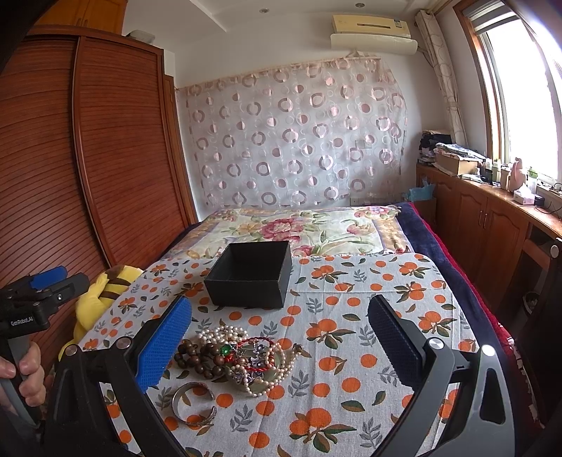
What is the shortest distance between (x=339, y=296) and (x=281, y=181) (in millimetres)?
1966

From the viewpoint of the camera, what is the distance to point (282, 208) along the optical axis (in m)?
2.299

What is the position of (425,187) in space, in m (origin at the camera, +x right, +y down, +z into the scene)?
(1.257, -0.430, 1.529)

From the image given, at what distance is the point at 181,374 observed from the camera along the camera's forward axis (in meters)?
0.228

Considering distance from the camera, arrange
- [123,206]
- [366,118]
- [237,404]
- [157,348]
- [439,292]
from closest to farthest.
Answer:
[157,348] → [237,404] → [439,292] → [123,206] → [366,118]

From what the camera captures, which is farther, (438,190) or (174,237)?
(438,190)

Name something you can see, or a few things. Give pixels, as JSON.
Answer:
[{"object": "silver cuff bangle", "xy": [193, 404]}, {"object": "empty black box", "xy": [251, 278]}]

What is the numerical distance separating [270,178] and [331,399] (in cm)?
215.7

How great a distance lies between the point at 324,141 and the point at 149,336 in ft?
7.095

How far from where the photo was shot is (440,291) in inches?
11.34

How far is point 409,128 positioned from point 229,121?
1.846m

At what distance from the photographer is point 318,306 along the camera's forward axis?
32.5 cm

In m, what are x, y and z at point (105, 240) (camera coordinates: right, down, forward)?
(-0.815, 0.017, 0.766)

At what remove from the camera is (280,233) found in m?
1.248

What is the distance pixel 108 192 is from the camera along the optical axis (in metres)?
0.786

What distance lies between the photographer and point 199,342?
28.1cm

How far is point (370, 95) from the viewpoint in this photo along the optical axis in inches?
64.19

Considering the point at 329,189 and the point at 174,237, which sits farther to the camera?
the point at 329,189
